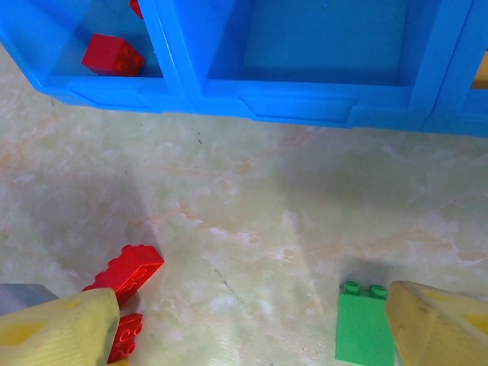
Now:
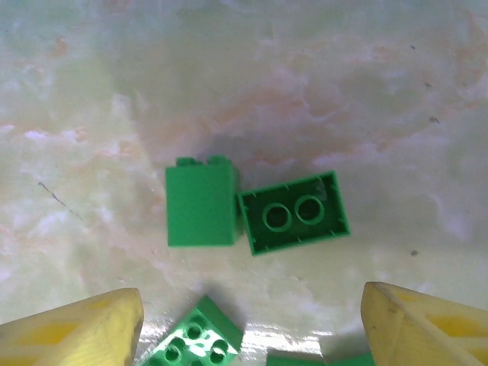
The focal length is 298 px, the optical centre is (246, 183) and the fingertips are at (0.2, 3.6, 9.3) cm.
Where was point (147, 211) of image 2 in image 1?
[302, 312]
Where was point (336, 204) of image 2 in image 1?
out of view
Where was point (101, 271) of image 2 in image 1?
[256, 353]
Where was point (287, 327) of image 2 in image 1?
out of view
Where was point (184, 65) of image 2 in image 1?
[346, 196]
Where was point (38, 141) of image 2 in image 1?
[219, 236]
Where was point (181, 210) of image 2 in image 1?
[350, 332]
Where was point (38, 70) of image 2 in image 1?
[226, 182]
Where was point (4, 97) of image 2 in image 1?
[197, 198]
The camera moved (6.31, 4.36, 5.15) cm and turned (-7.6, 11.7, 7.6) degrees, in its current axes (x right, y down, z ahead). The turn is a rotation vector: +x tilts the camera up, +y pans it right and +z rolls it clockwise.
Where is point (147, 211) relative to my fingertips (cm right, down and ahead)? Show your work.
Same point in image 1: (302, 312)
Lens distortion: small
Corrected for the turn = (302, 312) rotated by (7.6, -11.7, -7.6) degrees = (252, 261)
Shift in x = 252 - 147 = 105 px
Pixels from centre = 252 - 246 = 6 px
Depth = (focal length * move right - pixels from centre * move ahead) / shift = (298 * 6.31 - 6 * 5.15) / 105 = (1880.38 - 30.9) / 105 = 1849.48 / 105 = 17.6 cm
Right of the camera = (x - centre x) * depth / focal length = (147 - 246) * 17.6 / 298 = -5.8 cm
Down from the camera = (y - centre y) * depth / focal length = (211 - 183) * 17.6 / 298 = 1.7 cm
From the fingertips = (right, down, depth) - fingertips = (-5.8, 1.7, 17.6) - (0.2, 3.6, 9.3) = (-6.0, -1.9, 8.3) cm
If I closed now, would that point be between the fingertips? no
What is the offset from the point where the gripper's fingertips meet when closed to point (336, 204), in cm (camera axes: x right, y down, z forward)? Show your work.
Same point in image 1: out of view, so can't triangulate
Depth ~ 14.3 cm
Right of the camera = (x - centre x) * depth / focal length = (336 - 246) * 14.3 / 298 = 4.3 cm
Down from the camera = (y - centre y) * depth / focal length = (204 - 183) * 14.3 / 298 = 1.0 cm
From the fingertips = (right, down, depth) - fingertips = (4.3, 1.0, 14.3) - (0.2, 3.6, 9.3) = (4.1, -2.6, 5.0) cm
If I closed now, would that point be between the fingertips? no
